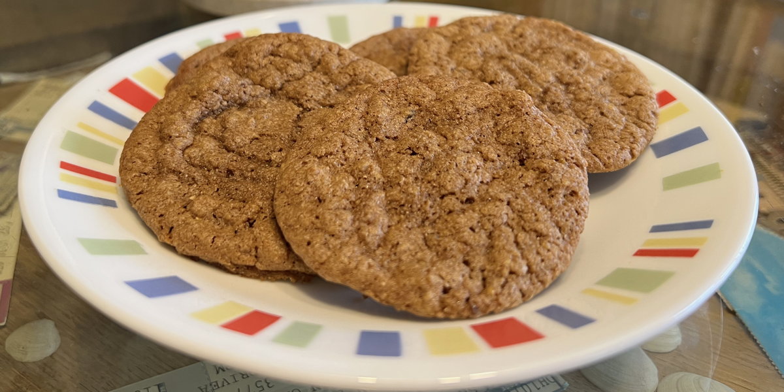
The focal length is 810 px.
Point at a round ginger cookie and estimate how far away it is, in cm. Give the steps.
Location: (434, 195)
Edges: (277, 183), (587, 207)
Apparent span = sqrt((587 - 277)^2 + (207 - 183)^2) = 311 px
True span ≈ 8.3 cm
Depth = focal length * true span / apparent span = 810 * 8.3 / 311 = 21.6 cm
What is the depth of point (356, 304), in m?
0.211
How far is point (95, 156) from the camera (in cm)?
25.0
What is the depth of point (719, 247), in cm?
20.8
